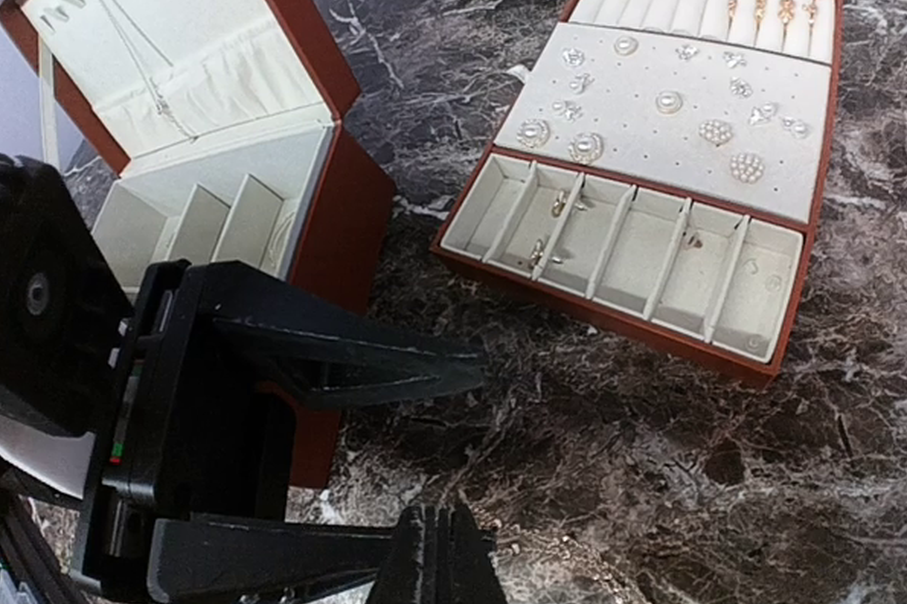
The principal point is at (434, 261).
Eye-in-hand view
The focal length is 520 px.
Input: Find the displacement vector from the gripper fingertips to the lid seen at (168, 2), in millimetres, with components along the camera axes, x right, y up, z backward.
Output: -147, 195, -145
